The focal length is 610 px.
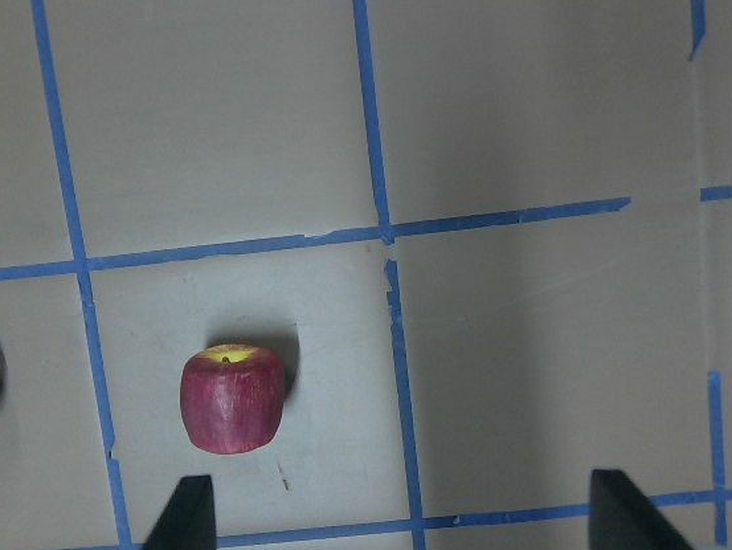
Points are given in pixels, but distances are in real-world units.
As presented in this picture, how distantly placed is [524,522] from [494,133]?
308mm

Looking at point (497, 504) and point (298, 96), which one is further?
point (497, 504)

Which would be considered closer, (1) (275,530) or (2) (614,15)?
(2) (614,15)

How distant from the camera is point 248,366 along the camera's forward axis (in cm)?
42.3

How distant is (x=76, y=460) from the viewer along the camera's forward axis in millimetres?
494

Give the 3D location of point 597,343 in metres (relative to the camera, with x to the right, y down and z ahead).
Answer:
(0.178, 0.053, 0.477)

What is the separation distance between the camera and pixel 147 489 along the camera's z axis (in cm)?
49.7

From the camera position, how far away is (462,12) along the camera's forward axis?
44.6 cm

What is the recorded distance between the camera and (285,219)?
1.531 feet

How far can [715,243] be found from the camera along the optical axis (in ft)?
1.530

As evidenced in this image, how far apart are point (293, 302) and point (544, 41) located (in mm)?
269

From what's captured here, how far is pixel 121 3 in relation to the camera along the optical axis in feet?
1.459

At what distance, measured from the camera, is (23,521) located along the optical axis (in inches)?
19.70

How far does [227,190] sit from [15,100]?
0.568ft

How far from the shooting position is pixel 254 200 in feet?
1.525

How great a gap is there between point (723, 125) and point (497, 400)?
0.264 meters

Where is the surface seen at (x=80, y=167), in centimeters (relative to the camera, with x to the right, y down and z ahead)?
(-21.8, -8.2, 46.1)

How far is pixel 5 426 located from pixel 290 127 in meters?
0.332

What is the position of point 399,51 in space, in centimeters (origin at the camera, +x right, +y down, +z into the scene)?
(2.4, -16.5, 45.0)

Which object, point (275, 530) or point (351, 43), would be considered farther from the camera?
point (275, 530)

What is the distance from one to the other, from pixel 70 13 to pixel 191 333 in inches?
10.04
